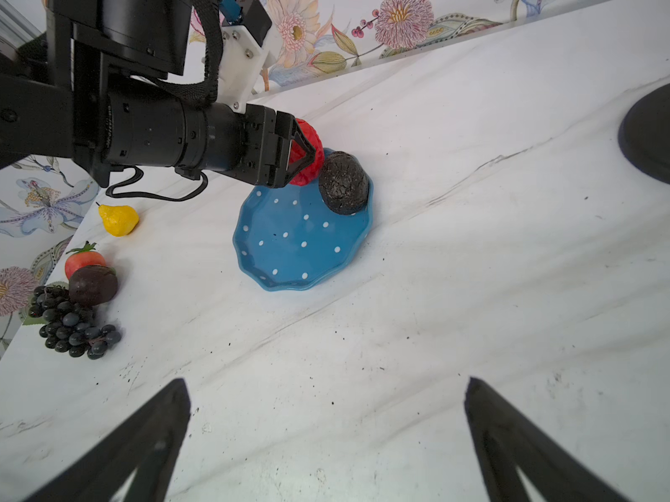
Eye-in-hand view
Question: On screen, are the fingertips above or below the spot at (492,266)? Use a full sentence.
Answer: The fingertips appear below the spot at (492,266) in the picture.

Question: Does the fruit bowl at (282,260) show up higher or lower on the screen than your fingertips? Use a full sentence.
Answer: In the 2D image, the fruit bowl at (282,260) appears higher than the fingertips.

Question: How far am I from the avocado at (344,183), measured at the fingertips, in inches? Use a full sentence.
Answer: The gap from the gripper tips to the avocado at (344,183) is around 9.3 in.

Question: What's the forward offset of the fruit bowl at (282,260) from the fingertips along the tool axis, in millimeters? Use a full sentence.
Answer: Moving straight along its axis, the tool tip reaches the level of the fruit bowl at (282,260) after 245 mm.

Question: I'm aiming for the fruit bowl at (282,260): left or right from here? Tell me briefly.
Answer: The fruit bowl at (282,260) lies to the gripper's left.

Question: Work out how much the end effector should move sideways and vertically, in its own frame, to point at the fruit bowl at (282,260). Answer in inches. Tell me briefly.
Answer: The gripper should go 2.3 in left and 3.6 in down.

